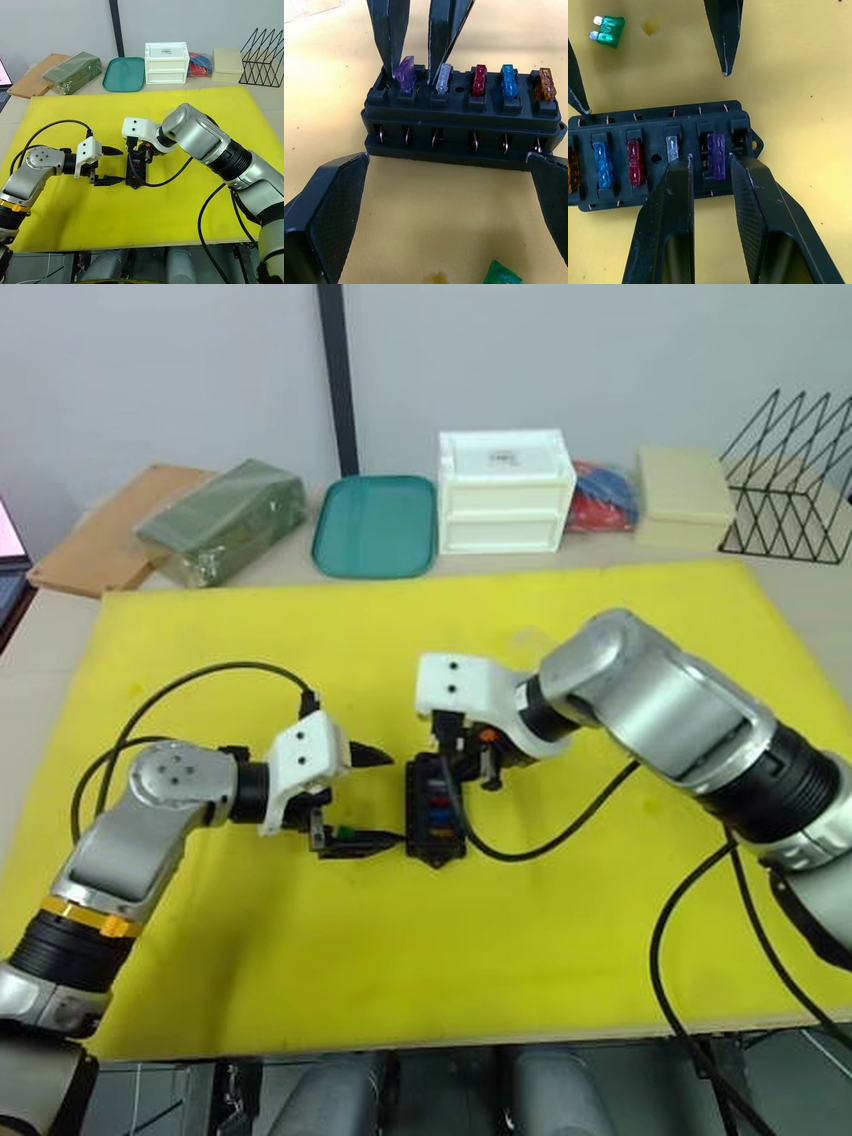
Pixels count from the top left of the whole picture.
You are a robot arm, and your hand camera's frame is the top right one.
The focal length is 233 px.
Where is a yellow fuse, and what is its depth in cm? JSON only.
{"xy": [652, 25], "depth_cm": 14.1}
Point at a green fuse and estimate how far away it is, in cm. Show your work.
Position in the image: (609, 30)
Edge pixels: (602, 43), (611, 16)
Span in the image = √((611 − 602)² + (43 − 16)²) = 28 px
Physical span ≈ 1.7 cm
Distance = focal length × physical span ÷ span in the image = 233 × 1.7 ÷ 28 = 14.1 cm
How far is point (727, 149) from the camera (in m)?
0.109
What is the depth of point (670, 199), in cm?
6.7
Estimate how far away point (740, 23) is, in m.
0.106
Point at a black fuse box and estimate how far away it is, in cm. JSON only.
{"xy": [656, 155], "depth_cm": 10.8}
